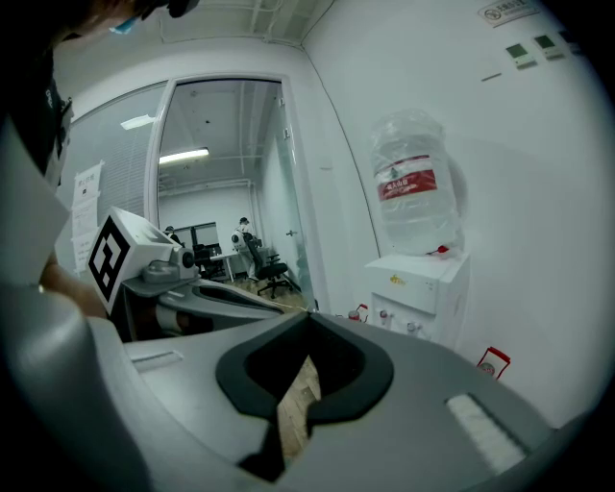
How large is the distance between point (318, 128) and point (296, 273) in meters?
2.017

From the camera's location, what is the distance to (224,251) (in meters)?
3.887

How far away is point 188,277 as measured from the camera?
0.410 ft

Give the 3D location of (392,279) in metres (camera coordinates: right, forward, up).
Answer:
(0.254, 0.406, -0.113)

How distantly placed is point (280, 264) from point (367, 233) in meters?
2.082

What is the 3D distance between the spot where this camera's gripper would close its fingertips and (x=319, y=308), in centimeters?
97.3

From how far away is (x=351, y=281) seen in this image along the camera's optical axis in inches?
40.44

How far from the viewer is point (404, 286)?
0.370 meters

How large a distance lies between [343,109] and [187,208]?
4.823 m

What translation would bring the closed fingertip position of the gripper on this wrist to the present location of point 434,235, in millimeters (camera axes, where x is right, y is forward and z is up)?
(363, 233, 72)

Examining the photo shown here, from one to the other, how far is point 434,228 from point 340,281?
2.450 feet

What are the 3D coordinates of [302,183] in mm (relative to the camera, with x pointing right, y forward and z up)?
(-51, 916, 393)

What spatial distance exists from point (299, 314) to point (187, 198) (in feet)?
17.195

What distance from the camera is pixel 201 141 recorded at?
251.0 centimetres

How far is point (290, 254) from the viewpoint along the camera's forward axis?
240.0cm

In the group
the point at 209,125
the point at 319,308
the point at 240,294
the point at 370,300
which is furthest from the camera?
the point at 209,125

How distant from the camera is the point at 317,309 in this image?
994 millimetres

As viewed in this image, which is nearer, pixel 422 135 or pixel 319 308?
pixel 422 135

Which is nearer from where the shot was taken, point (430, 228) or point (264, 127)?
point (430, 228)

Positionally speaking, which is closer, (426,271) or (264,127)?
(426,271)

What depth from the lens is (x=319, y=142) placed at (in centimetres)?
94.1

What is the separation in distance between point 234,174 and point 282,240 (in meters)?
2.929

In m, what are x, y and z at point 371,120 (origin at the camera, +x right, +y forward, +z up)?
(0.325, 0.602, 0.647)

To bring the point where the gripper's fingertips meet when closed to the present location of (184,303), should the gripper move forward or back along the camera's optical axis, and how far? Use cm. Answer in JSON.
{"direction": "back", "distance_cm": 2.1}

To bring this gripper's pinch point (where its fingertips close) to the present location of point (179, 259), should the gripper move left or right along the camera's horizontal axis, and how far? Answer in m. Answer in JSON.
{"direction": "left", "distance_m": 0.124}

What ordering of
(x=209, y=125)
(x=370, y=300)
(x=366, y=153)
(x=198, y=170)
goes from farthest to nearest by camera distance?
1. (x=198, y=170)
2. (x=209, y=125)
3. (x=366, y=153)
4. (x=370, y=300)

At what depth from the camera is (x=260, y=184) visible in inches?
145.84
